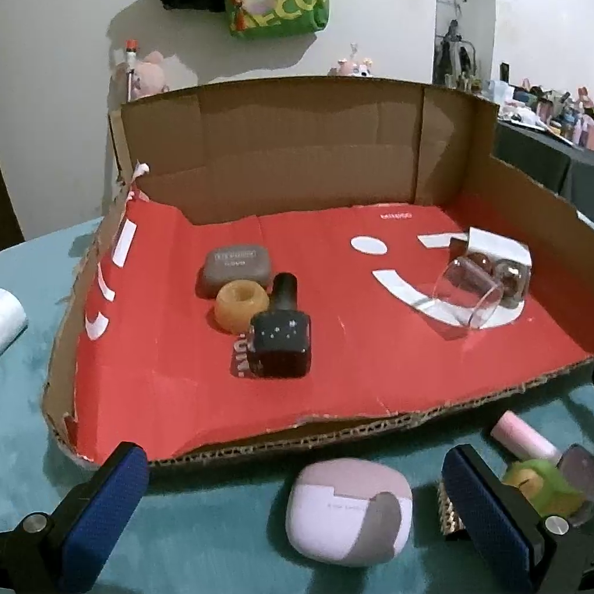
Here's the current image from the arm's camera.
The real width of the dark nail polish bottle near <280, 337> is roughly 3.3 centimeters.
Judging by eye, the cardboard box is 30.1 centimeters from the camera.
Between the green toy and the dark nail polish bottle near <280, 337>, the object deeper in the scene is the dark nail polish bottle.
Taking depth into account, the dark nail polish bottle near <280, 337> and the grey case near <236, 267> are 8.1 centimeters apart.
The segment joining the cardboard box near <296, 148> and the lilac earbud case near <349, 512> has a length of 30.4 centimeters.
